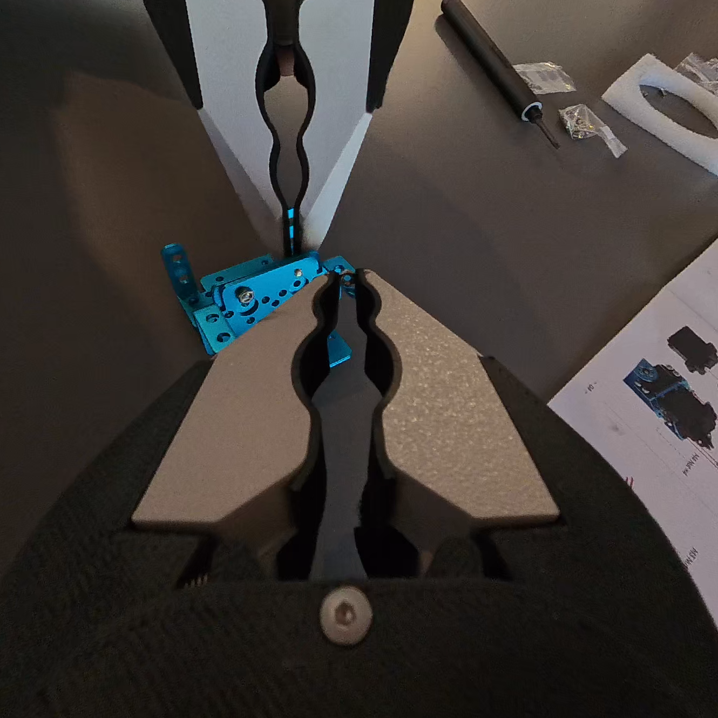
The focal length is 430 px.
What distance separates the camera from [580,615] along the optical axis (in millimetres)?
54

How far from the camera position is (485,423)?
8.2 centimetres

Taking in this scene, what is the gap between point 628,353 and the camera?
0.742 ft

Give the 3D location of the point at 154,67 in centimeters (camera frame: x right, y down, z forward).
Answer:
(-12.0, -17.2, 23.4)

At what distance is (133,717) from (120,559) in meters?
0.020

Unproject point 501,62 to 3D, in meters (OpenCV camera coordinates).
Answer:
(0.109, -0.231, 0.313)

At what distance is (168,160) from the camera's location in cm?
20.7

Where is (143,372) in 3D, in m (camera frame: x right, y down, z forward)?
(-0.080, 0.003, 0.161)

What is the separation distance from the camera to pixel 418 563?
158 mm

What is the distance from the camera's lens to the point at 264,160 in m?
0.143

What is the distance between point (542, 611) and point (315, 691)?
27 mm

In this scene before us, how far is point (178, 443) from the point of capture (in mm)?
78

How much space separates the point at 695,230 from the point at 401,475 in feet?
1.102

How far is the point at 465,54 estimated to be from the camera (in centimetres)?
33.3

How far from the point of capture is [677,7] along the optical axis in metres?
0.537
